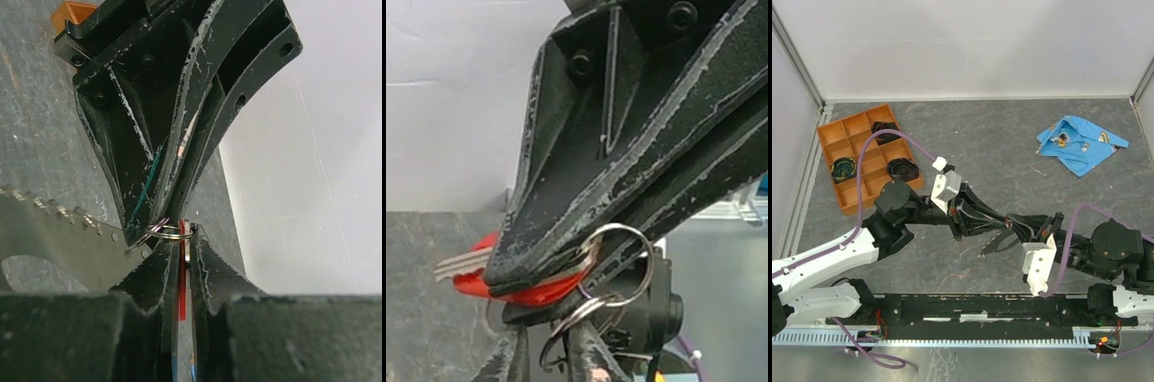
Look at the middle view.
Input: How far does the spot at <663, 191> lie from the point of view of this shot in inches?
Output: ~5.6 inches
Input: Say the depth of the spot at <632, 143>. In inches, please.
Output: ~5.4 inches
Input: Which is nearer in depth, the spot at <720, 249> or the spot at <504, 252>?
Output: The spot at <504, 252>
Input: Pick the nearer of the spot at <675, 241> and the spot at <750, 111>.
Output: The spot at <750, 111>
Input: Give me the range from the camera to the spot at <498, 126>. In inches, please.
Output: ~28.9 inches
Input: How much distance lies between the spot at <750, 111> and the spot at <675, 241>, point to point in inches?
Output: ~23.9 inches
